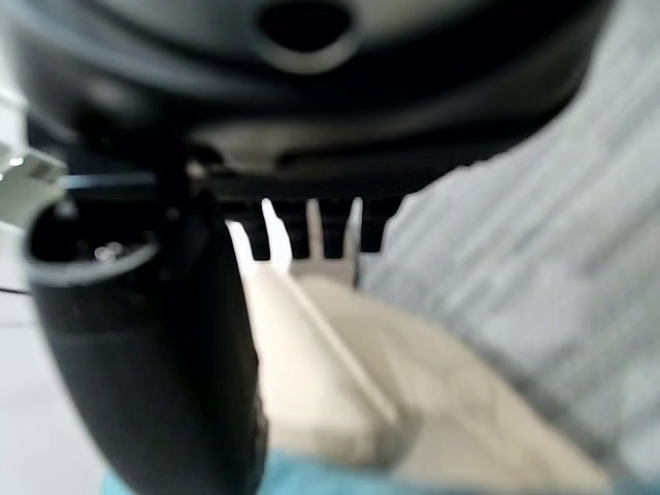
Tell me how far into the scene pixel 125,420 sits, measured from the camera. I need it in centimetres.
~6cm
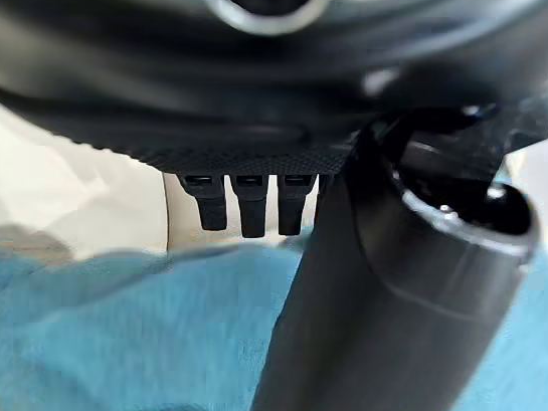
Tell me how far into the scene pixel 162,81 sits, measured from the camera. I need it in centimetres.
~5cm
